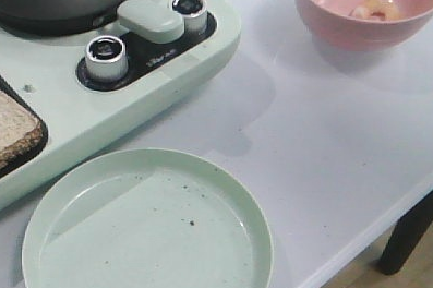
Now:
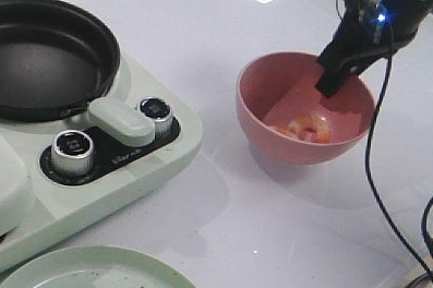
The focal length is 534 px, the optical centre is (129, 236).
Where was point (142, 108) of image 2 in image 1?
[174, 6]
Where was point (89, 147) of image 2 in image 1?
[122, 51]
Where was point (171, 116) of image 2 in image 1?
[205, 11]
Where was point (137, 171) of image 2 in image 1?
[172, 72]
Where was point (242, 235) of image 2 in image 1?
[289, 129]
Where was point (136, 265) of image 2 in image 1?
[178, 166]
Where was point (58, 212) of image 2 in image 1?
[94, 118]
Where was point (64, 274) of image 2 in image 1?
[109, 180]
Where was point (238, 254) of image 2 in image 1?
[284, 148]
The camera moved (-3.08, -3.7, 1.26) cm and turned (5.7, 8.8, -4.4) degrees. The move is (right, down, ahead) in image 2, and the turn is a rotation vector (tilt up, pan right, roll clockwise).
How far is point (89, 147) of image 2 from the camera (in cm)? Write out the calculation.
In image 1: (122, 51)
Lens distortion: small
Without the rotation = (122, 51) rotated by (-5.7, -8.8, 4.4) degrees = (53, 104)
Shift in y = 104 - 147 = -43 px
Pixels from centre = 104 - 236 = -132 px
Depth = (focal length × move down - pixels from centre × move ahead) / shift = (534 × (-3.7) - (-132) × 1.26) / (-43) = (-1975.8 - (-166.32)) / (-43) = -1809.48 / (-43) = 42.1 cm
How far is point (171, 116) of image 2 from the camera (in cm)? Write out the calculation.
In image 1: (205, 11)
Lens distortion: small
Without the rotation = (205, 11) rotated by (-5.7, -8.8, 4.4) degrees = (136, 77)
Shift in y = 77 - 116 = -39 px
Pixels from centre = 77 - 236 = -159 px
Depth = (focal length × move down - pixels from centre × move ahead) / shift = (534 × (-3.7) - (-159) × 1.26) / (-39) = (-1975.8 - (-200.34)) / (-39) = -1775.46 / (-39) = 45.5 cm
